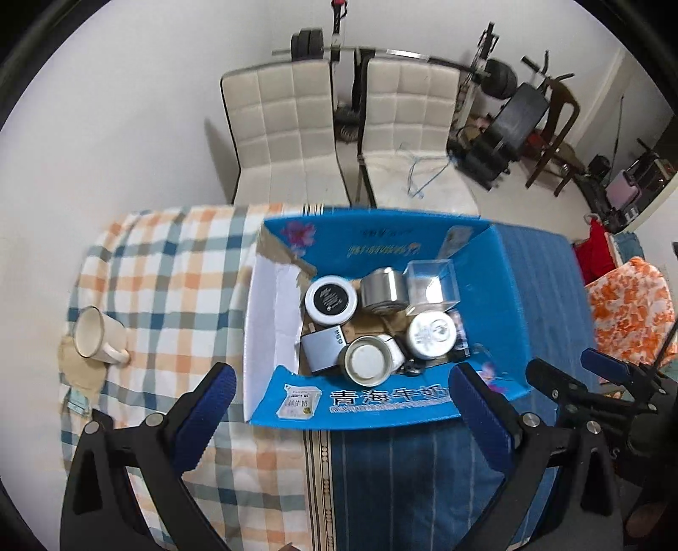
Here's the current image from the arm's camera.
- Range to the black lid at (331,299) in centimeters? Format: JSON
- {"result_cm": 33.5}
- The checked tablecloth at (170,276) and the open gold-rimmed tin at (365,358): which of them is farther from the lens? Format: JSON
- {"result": "checked tablecloth"}
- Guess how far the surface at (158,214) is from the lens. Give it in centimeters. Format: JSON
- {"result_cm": 41.1}
